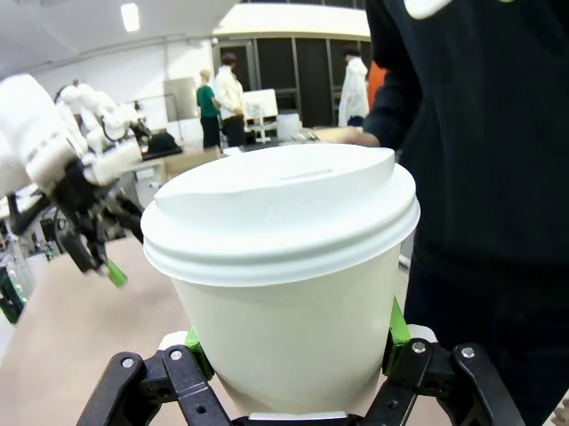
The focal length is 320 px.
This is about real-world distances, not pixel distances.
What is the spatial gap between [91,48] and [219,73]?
2832mm

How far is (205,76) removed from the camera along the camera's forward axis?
462.6 cm

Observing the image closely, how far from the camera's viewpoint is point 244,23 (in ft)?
18.449

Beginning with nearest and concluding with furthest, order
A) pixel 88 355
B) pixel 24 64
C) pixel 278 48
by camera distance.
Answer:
pixel 88 355, pixel 24 64, pixel 278 48

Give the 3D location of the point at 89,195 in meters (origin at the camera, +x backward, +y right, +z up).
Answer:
(-0.367, -0.253, 0.031)

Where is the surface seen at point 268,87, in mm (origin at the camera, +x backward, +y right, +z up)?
(-6399, -350, 2769)

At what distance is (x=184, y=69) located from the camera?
564.5cm

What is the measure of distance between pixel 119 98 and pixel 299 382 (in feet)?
21.292

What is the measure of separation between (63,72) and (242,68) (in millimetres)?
3602

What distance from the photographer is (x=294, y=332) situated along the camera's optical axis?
0.079 m

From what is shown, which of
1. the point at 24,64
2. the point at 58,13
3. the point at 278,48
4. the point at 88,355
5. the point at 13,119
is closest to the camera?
the point at 13,119

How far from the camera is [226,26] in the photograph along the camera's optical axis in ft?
18.077

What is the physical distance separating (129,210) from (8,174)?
0.206m

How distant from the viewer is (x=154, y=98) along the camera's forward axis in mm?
5519

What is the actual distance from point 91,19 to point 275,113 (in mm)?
3253

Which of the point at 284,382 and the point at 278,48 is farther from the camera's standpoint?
the point at 278,48

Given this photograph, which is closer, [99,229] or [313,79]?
[99,229]

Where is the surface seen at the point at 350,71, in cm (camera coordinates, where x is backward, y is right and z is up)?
(-334.4, 74.2, 167.2)

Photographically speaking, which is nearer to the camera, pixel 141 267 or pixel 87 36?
pixel 141 267

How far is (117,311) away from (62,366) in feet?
0.489

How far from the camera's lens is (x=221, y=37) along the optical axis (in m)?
5.702

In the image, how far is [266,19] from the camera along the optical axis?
18.853 ft

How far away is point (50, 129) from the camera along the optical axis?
13.34 inches
